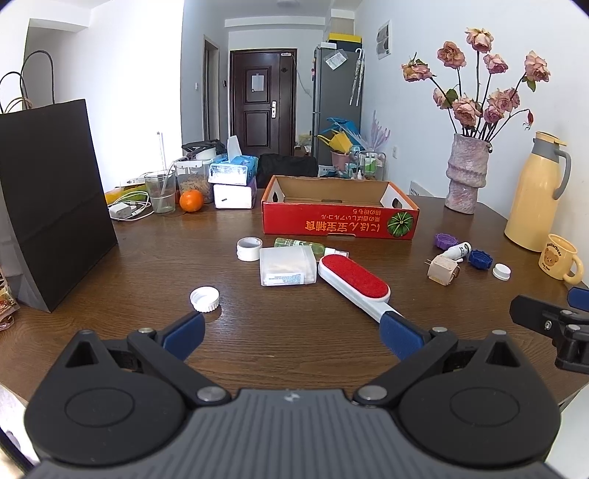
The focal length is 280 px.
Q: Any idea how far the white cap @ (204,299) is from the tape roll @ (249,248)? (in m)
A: 0.158 m
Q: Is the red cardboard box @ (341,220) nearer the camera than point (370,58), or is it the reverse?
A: Should be the red cardboard box @ (341,220).
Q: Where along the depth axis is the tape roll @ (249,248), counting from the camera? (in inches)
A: Its depth is about 19.4 in.
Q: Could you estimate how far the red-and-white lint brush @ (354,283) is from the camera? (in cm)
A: Looks like 37.5 cm.
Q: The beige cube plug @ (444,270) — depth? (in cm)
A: 40.7 cm, roughly.
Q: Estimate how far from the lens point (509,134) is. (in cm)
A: The camera is 73.4 cm from point (509,134).
